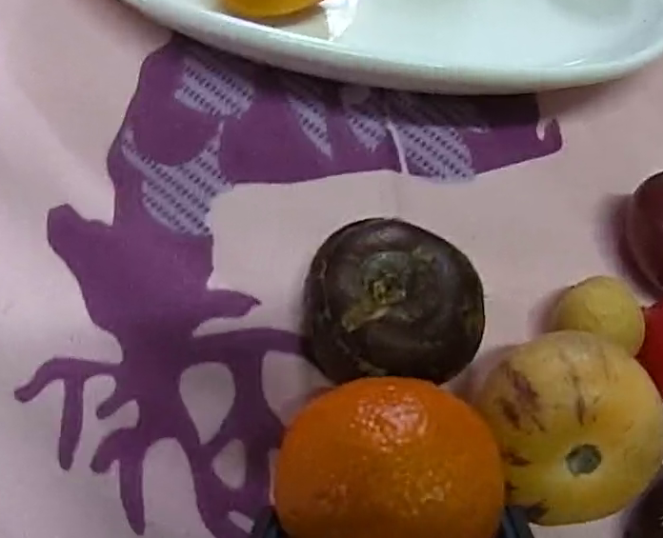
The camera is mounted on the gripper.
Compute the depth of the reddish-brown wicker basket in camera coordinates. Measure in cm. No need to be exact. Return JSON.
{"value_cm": null}
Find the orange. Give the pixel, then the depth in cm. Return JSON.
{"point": [388, 495], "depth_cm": 9}
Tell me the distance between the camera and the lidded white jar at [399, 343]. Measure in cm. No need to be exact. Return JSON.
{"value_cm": null}
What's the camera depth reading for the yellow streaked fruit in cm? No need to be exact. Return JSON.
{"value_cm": 11}
